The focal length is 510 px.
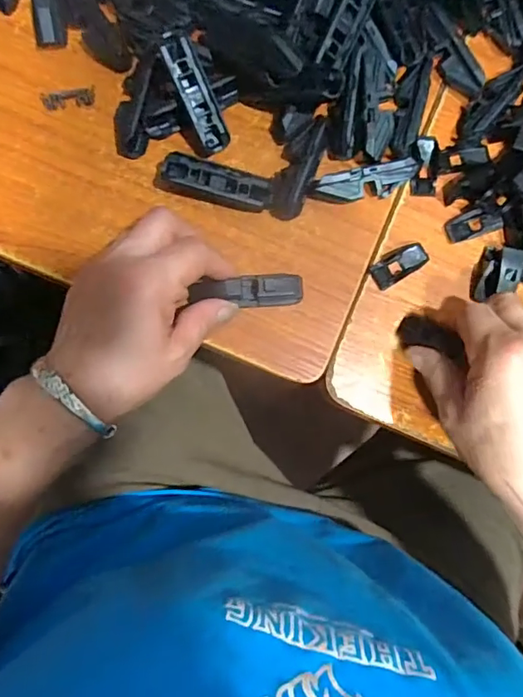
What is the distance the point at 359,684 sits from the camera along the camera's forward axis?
0.21 m

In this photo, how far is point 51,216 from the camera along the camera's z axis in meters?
0.35

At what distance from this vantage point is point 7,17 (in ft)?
1.19

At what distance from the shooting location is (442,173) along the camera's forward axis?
1.214 ft

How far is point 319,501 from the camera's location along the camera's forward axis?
0.44m

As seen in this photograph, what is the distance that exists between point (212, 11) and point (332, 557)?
14.60 inches

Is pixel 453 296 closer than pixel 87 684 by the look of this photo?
No

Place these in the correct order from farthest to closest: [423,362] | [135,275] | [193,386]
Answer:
[193,386] → [423,362] → [135,275]

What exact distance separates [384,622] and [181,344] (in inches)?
7.13

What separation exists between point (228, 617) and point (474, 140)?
35.5 cm

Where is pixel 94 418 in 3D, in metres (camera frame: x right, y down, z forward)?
(-0.090, 0.038, 0.275)

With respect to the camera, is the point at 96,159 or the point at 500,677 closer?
the point at 500,677

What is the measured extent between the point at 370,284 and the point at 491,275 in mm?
85

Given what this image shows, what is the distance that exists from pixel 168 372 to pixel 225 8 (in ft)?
0.83

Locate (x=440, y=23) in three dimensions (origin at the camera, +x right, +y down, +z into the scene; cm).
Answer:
(13.0, -23.5, 37.0)

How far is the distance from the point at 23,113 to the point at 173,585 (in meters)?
0.32

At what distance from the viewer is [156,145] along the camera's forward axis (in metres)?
0.36

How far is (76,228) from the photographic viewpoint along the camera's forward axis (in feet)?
1.14

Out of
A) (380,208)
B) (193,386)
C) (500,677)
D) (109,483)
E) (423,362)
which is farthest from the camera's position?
(193,386)

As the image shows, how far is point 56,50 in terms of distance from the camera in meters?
0.36

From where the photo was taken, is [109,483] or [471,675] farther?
[109,483]

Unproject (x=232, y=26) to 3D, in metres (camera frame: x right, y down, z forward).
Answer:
(-0.020, -0.222, 0.351)

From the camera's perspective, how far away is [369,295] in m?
0.36
